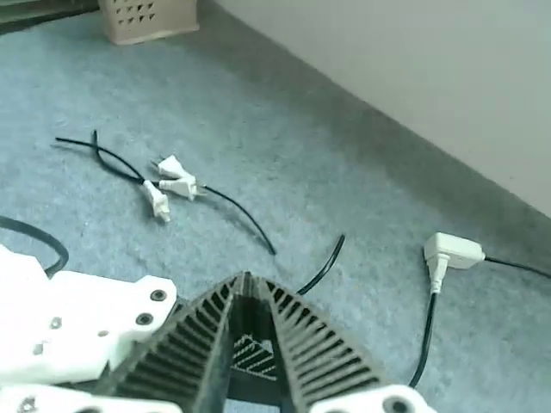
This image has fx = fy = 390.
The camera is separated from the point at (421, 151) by 53.2 centimeters.
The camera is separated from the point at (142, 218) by 40.1 centimeters.
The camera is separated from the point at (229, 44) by 62.5 centimeters.
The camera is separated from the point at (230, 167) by 46.1 centimeters.
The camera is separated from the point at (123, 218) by 39.6 centimeters.
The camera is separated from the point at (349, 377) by 8.2 centimeters.
